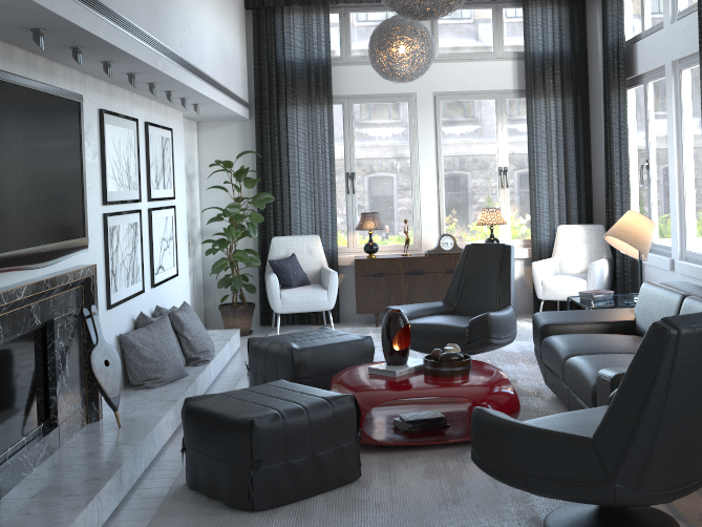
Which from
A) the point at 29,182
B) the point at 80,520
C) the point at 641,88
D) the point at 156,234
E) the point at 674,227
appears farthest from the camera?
the point at 641,88

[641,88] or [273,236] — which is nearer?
[641,88]

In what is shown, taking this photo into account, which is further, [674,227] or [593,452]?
[674,227]

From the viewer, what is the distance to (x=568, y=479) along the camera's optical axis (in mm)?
3020

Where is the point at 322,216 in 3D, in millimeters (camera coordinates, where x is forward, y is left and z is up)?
(8501, 256, 429)

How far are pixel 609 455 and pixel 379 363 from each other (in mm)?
2188

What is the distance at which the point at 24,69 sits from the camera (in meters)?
3.97

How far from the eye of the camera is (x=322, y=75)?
8393mm

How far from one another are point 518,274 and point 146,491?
5.22 metres

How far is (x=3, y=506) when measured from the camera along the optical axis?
11.5 ft

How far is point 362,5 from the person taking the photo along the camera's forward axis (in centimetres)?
843

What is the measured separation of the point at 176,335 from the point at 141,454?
76.1 inches

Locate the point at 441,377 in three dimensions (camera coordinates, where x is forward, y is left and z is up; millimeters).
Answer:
(4590, -443, -555)

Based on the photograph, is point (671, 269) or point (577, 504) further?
point (671, 269)

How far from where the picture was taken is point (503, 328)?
5.78 m

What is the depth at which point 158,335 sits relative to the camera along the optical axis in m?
5.55

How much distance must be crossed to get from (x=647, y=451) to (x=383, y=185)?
19.3 ft

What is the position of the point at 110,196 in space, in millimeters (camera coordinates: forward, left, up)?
(5205, 1323, 372)

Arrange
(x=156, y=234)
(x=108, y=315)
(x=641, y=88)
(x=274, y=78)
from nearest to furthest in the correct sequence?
(x=108, y=315), (x=156, y=234), (x=641, y=88), (x=274, y=78)

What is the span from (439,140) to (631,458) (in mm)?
5878

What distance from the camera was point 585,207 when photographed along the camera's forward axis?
8.48 m

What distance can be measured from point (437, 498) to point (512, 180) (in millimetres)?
5225

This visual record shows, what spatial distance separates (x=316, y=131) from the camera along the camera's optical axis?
8.39 metres
